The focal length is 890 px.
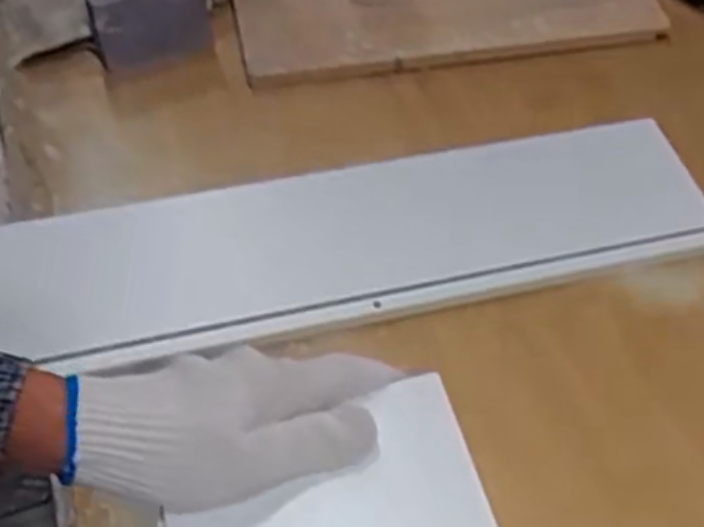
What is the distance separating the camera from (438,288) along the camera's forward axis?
0.635 m

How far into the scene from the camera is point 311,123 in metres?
0.834

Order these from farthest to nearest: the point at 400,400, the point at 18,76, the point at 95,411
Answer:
the point at 18,76, the point at 400,400, the point at 95,411

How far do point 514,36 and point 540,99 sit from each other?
0.209 ft

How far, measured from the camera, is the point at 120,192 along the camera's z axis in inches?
29.02

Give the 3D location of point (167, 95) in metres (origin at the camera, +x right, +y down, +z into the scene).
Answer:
(-0.165, -0.153, 0.831)

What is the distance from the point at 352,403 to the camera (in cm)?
43.1

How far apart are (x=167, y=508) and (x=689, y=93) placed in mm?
585

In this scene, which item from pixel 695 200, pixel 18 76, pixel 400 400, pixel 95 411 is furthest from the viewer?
pixel 18 76

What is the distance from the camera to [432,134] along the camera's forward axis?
2.741 feet

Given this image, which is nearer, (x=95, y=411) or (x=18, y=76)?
(x=95, y=411)

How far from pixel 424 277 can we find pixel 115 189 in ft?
0.887

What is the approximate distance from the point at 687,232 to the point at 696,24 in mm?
272

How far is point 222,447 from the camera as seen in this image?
393mm

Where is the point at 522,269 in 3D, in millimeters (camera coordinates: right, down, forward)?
(125, 5, 644)

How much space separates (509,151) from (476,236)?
9.9 cm

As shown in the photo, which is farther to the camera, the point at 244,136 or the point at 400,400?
the point at 244,136

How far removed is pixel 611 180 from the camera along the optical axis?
2.264 ft

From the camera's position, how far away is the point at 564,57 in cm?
82.1

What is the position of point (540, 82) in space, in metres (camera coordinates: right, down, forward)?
(0.176, -0.168, 0.816)

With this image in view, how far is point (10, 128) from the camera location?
0.798 meters

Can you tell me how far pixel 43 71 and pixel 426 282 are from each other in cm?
41.7
